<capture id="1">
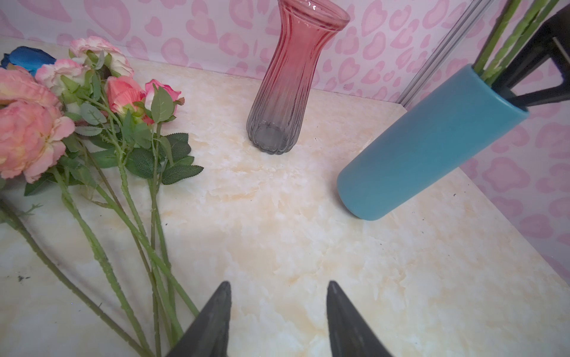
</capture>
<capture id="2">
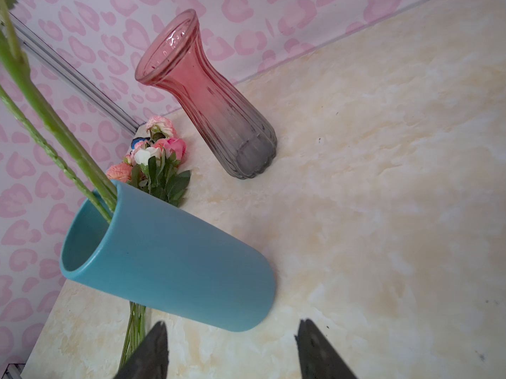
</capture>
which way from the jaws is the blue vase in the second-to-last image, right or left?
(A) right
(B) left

A

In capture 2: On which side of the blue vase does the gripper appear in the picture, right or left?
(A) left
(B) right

B

